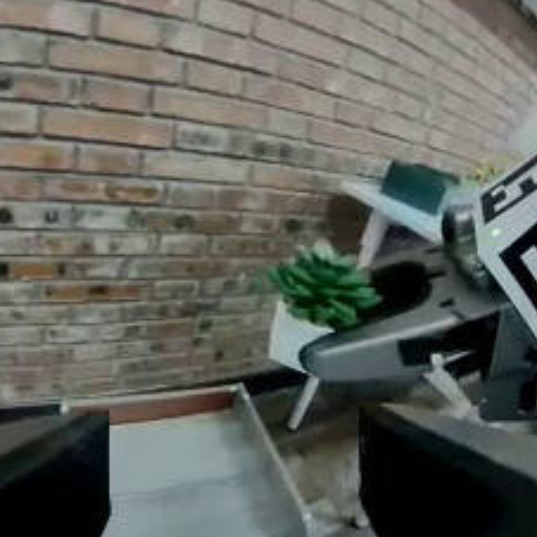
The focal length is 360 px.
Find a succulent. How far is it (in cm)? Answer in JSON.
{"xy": [321, 283], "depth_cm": 22.2}
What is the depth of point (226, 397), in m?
0.646
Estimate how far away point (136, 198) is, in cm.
70.0
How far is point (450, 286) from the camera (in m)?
0.196
